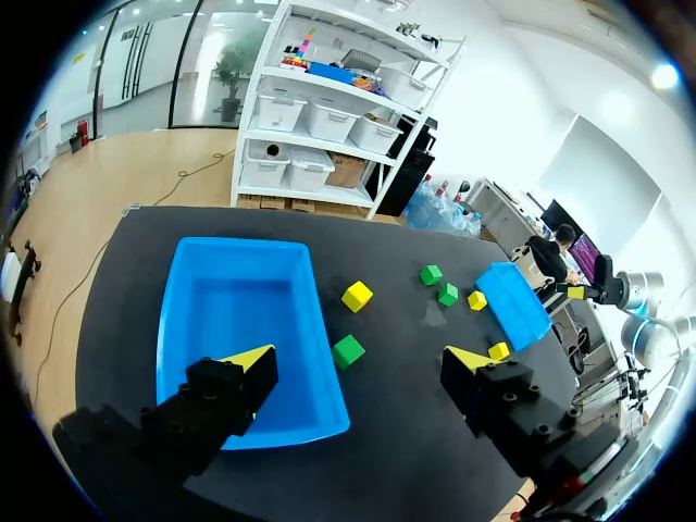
(1) Estimate how far the spot at (538, 323) lies from the spot at (306, 450) in the physical scene. Use centimeters. Format: JSON
Solution: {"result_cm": 63.7}
(2) Give the range difference of the spot at (538, 323) relative to the spot at (270, 326). Use centimeters. Format: JSON
Solution: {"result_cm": 21.0}
(3) Give the depth of the spot at (536, 164) relative to the camera. Use centimeters. Format: JSON
Solution: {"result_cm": 243.8}
(4) Tell me how far into the scene the spot at (511, 226) sits, measured from the camera. Use centimeters. Format: JSON
Solution: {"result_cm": 255.1}
(5) What is the depth value of the spot at (436, 302) in centimeters? Format: JSON
Solution: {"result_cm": 43.3}
(6) What depth would a depth sensor at the camera report for the spot at (269, 177) in centimeters? Format: JSON
Solution: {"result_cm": 136.4}
